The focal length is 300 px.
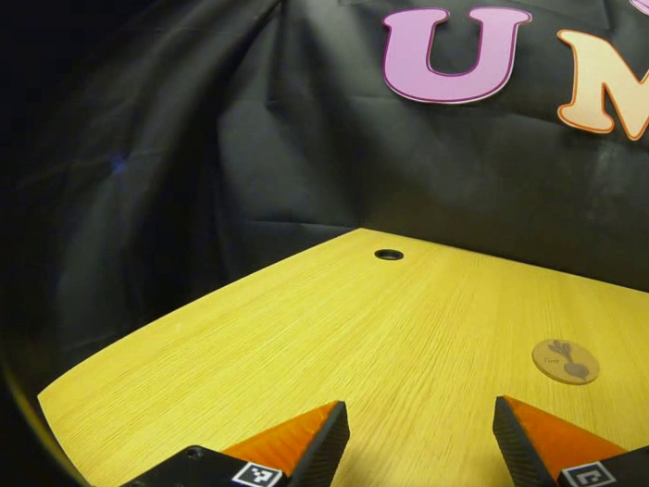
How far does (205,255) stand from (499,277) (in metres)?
0.725

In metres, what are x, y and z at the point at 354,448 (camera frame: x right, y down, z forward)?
(0.007, 0.151, 0.154)

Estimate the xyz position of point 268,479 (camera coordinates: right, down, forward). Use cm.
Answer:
(-2.6, 7.7, 6.4)

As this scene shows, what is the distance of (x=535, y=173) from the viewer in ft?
1.448

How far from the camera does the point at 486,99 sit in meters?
0.451

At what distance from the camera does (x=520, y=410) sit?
9.5cm

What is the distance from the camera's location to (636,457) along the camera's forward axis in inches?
1.03

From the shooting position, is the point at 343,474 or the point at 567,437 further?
the point at 343,474

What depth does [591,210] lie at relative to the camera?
1.283 ft

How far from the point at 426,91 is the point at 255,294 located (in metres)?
0.521

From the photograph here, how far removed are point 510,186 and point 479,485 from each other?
1.801 ft

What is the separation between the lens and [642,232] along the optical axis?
0.326 metres

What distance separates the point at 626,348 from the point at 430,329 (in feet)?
0.859

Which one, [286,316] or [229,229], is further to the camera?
[229,229]

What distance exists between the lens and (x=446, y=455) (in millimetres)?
137

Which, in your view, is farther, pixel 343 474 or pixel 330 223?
pixel 330 223

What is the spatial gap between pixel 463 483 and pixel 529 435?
89mm

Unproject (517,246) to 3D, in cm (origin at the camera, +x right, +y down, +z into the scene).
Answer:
(37.7, -0.2, 50.1)

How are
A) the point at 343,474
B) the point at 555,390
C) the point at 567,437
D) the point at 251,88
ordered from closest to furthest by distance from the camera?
the point at 567,437
the point at 343,474
the point at 555,390
the point at 251,88

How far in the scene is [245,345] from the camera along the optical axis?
0.887 feet

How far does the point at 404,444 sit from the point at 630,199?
60.9 cm

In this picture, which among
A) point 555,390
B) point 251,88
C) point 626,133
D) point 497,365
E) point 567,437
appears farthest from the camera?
point 251,88

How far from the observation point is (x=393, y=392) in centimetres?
20.6
